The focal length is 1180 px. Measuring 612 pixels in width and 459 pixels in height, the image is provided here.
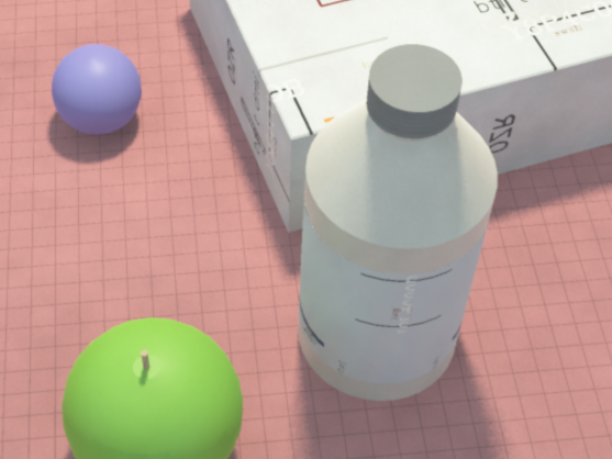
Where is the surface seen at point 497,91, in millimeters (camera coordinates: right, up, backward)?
(82, 59, -510)

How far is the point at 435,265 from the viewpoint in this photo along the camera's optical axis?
41.4cm

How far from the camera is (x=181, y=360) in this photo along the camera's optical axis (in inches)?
16.86

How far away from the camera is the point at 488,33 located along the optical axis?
20.62 inches

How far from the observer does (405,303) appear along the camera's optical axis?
43.0 cm

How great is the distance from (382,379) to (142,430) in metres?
0.107

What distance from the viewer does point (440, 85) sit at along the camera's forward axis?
1.250ft

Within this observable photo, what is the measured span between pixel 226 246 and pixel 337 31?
10.8cm

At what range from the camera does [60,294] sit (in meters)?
0.516

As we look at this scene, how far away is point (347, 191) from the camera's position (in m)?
0.402

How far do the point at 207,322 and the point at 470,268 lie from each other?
129 mm

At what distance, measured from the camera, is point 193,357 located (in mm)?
432

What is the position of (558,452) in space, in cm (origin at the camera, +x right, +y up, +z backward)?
(10.1, -9.0, -48.0)

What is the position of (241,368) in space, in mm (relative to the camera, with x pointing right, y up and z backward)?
(-27, -59, -498)

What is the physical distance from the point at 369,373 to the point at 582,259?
0.409ft

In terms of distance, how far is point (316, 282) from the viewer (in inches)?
17.59

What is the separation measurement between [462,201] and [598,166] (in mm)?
187
